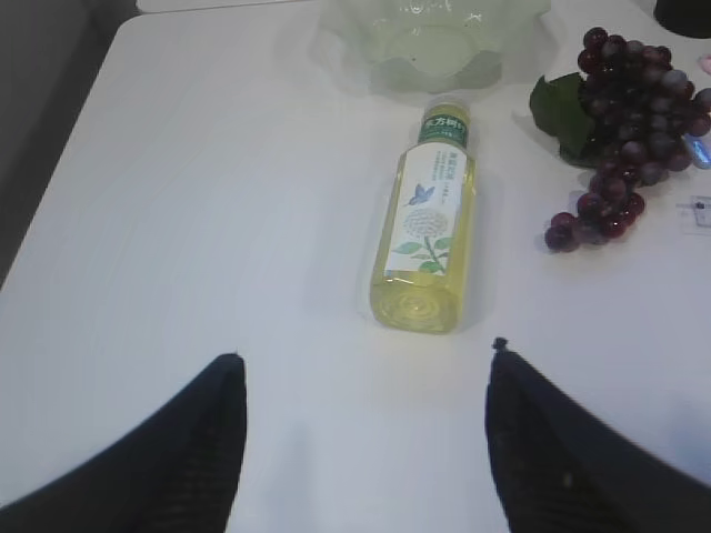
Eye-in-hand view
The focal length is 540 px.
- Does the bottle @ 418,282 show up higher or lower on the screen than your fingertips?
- higher
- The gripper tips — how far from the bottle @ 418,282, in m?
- ~0.221 m
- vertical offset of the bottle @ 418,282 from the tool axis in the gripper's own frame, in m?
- 0.068 m down
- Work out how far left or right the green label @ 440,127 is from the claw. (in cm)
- 6.2 cm right
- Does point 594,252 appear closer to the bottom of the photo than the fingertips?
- no
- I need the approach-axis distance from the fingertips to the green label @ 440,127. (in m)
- ~0.341 m
